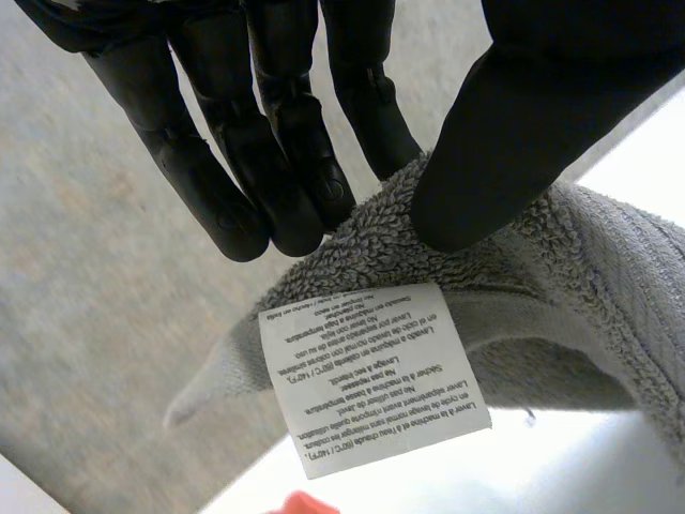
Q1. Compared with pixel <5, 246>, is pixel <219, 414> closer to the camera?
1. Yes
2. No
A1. 2.

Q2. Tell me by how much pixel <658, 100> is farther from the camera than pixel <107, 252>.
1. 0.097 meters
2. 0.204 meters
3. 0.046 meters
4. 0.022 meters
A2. 2.

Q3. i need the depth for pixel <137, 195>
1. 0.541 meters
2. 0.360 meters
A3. 1.

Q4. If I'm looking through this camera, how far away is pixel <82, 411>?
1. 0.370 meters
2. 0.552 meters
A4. 2.

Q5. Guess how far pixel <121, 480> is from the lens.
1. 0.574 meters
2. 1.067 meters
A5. 1.

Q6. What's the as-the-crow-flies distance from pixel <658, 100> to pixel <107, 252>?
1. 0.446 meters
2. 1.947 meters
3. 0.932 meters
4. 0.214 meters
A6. 3.

